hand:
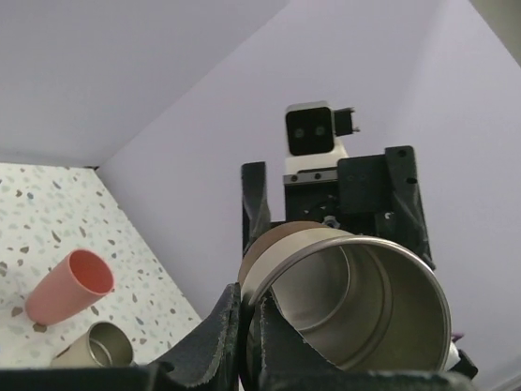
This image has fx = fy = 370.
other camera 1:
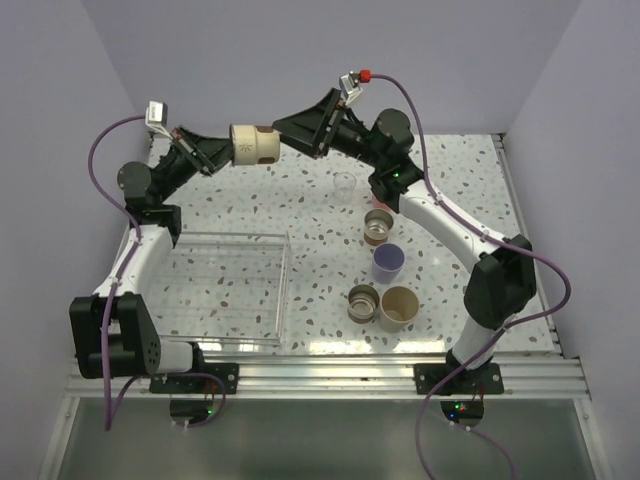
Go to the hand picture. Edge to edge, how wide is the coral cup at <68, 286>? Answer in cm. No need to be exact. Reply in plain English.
The coral cup at <68, 286>: about 7 centimetres.

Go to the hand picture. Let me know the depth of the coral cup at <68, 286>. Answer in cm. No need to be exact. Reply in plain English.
About 48 centimetres from the camera.

